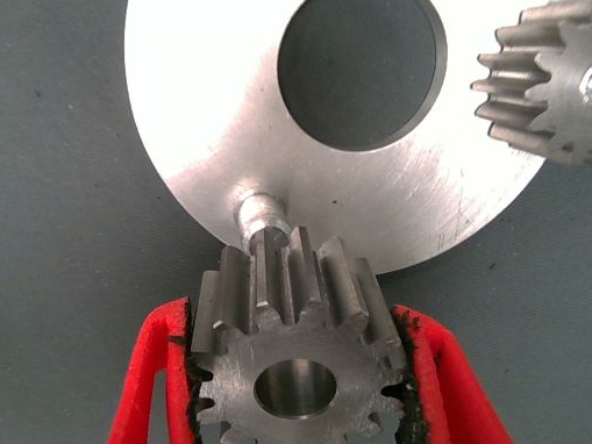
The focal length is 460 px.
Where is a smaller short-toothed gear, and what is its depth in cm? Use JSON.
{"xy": [547, 83], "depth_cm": 11.2}
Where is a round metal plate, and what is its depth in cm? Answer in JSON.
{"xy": [211, 7], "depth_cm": 12.7}
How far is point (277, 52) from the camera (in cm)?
13.2
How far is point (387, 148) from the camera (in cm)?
14.3
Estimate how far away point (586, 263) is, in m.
0.170
